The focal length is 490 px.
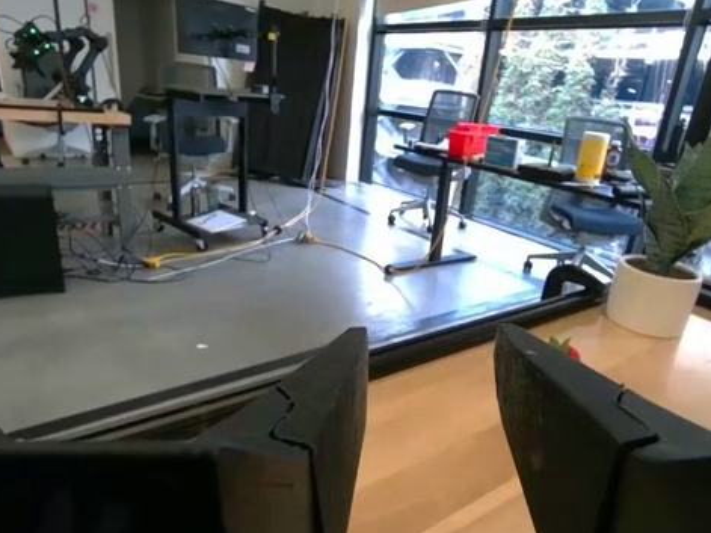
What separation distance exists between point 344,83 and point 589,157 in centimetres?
306.1

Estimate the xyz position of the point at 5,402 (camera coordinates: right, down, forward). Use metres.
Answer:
(-1.144, 0.446, 1.644)

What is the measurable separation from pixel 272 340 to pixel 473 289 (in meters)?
1.298

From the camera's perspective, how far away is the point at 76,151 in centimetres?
286.1

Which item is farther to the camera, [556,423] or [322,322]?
[322,322]

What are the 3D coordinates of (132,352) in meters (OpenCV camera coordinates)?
(-0.880, 0.341, 1.971)

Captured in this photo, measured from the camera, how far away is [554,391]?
7.4cm

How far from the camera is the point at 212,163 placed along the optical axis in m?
3.715

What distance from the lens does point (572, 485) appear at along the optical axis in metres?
0.067

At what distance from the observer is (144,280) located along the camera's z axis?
8.604 feet

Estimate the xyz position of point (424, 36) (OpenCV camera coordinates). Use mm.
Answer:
(606, -1985, 4207)

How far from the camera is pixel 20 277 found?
233.0cm

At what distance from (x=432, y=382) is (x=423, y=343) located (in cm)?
4.4

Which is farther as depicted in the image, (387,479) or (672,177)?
(672,177)

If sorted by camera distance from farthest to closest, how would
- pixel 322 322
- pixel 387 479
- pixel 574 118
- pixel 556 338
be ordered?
pixel 574 118
pixel 322 322
pixel 556 338
pixel 387 479

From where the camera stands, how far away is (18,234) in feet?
7.489

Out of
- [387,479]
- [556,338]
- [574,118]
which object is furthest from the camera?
[574,118]

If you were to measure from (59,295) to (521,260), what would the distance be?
2.759 m

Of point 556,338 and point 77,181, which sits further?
point 77,181

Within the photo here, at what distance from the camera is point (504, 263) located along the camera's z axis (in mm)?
3332

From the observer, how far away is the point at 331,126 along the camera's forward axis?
4.685 meters

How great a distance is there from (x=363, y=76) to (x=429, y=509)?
477.9 centimetres

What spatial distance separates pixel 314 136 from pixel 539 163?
2703 mm
